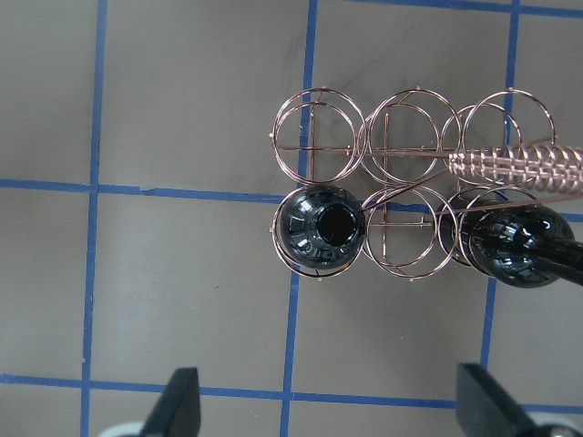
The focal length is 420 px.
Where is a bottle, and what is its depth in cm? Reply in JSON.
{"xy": [322, 223], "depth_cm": 24.7}
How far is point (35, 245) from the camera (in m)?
0.498
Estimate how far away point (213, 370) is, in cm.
51.0
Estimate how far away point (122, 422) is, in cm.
51.2
